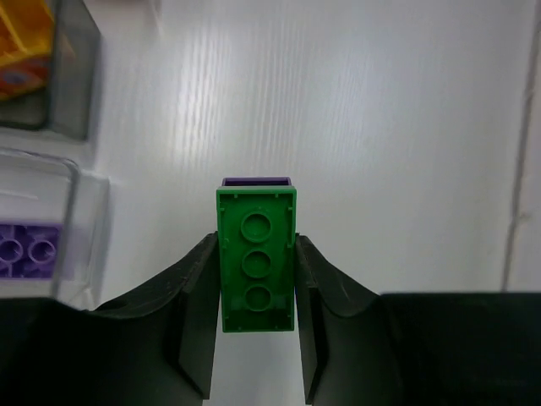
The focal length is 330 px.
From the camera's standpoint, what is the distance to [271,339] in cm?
23.1

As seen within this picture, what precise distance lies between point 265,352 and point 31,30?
0.755 ft

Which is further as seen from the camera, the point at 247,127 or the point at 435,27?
the point at 435,27

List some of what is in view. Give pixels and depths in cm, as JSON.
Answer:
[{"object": "green lego", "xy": [257, 260], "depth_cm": 13.5}, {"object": "purple lego", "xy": [30, 252], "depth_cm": 17.7}]

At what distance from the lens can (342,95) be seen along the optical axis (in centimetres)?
23.0

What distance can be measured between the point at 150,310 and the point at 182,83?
6.90 inches

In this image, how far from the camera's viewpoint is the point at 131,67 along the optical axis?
204 mm

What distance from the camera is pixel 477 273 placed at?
0.259m

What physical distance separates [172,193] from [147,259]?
45 millimetres

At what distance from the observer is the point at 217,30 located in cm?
21.2

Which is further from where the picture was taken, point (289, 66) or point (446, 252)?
point (446, 252)

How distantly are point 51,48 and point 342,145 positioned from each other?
0.568 feet

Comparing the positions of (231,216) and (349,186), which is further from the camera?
(349,186)

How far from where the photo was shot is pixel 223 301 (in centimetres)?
13.7

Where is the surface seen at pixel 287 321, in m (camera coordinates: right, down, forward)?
(0.006, 0.050, 0.140)

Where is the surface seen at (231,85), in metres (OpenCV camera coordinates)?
(-0.028, -0.077, 0.216)

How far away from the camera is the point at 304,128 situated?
0.744ft

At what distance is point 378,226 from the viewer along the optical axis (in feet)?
0.791
